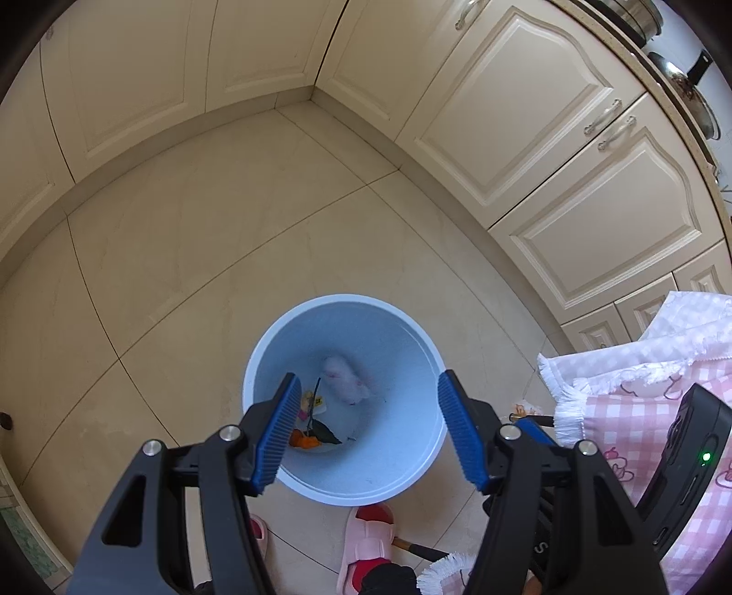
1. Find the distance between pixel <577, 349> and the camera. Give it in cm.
77.3
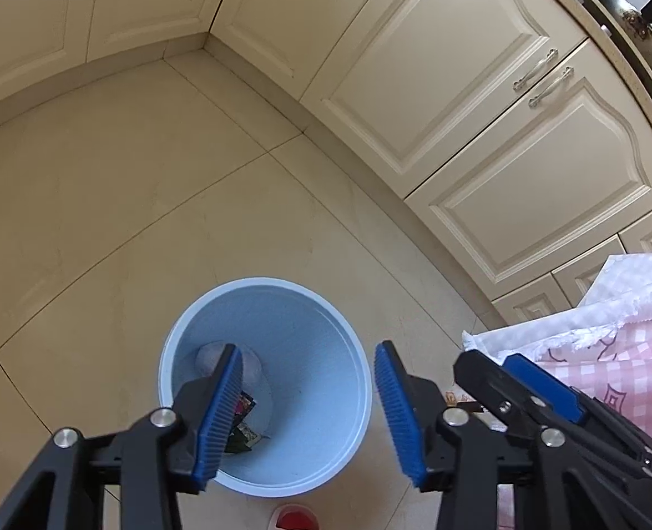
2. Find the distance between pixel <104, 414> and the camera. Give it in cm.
42.0
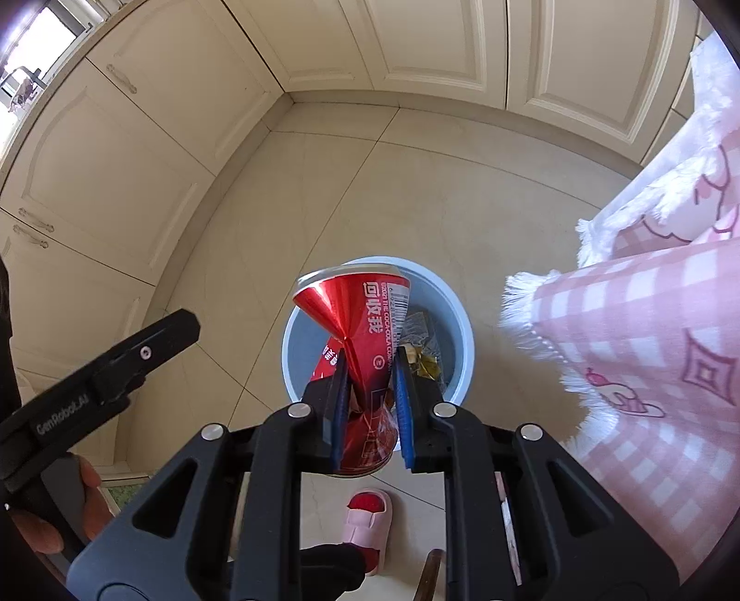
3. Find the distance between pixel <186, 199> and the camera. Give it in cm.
75.5
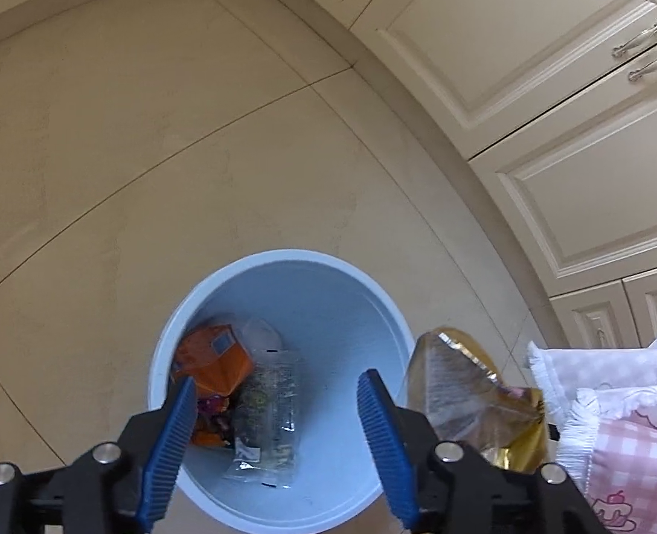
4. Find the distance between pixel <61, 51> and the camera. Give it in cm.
48.8
